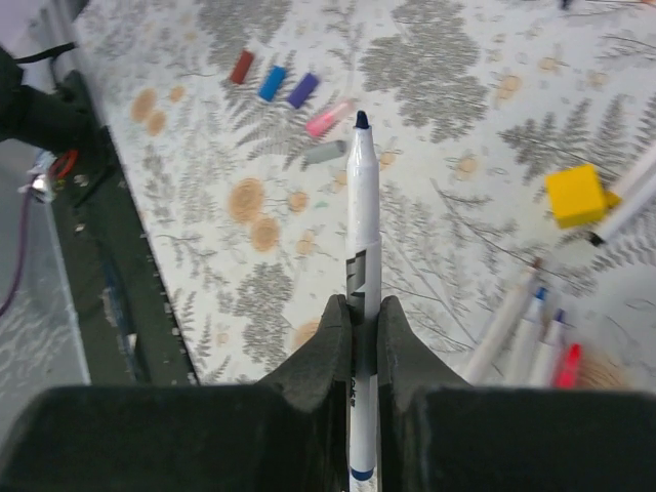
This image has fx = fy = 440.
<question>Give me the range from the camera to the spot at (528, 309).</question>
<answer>The camera is 23.9 centimeters from the spot at (528, 309).</answer>
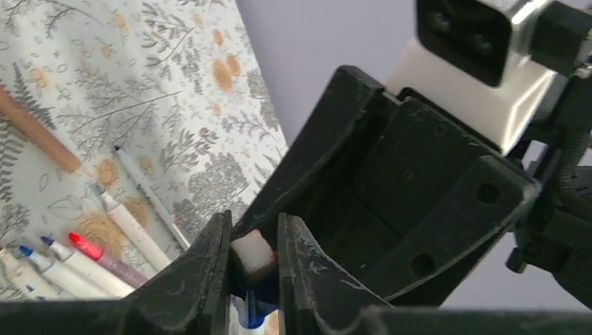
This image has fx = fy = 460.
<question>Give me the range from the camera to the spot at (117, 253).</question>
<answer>The camera is 32.1 centimeters from the spot at (117, 253).</answer>
